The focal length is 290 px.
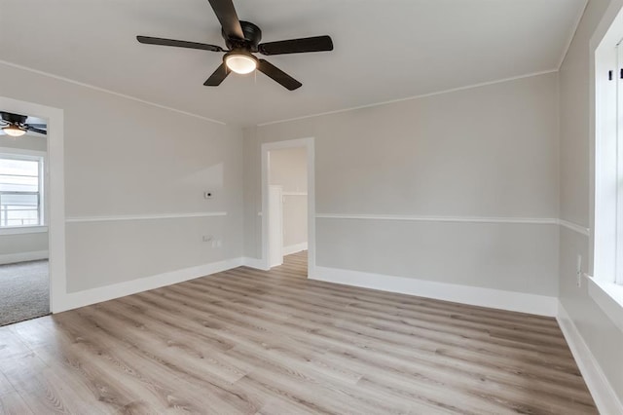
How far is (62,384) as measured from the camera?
6.13 feet

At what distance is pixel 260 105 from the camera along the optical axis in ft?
12.8

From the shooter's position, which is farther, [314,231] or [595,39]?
[314,231]

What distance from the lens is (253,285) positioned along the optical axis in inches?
159

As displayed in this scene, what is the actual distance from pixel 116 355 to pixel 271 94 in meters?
2.99

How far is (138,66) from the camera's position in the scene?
2752mm

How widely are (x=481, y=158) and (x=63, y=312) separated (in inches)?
191

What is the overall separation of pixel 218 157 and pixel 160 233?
5.06 ft

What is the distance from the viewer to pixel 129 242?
368 cm

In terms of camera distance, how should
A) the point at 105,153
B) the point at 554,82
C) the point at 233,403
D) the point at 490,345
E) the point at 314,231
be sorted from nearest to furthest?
the point at 233,403 → the point at 490,345 → the point at 554,82 → the point at 105,153 → the point at 314,231

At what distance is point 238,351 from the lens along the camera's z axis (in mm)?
2273

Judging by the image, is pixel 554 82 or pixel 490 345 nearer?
pixel 490 345

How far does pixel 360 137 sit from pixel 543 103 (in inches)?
78.2

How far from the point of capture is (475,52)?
252 cm

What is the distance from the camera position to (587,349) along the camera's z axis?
189 centimetres

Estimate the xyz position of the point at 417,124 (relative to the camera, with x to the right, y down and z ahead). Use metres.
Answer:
(1.31, -1.04, 3.56)

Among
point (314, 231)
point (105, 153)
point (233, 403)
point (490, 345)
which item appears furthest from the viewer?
point (314, 231)

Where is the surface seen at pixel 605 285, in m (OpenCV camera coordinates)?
(1.62, 0.43, 1.57)

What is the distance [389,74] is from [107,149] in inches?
133

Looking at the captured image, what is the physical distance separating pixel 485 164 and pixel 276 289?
9.70ft

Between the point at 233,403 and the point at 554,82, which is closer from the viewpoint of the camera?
the point at 233,403

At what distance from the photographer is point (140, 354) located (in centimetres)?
223

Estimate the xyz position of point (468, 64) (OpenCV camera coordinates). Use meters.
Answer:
(1.51, -1.37, 2.75)
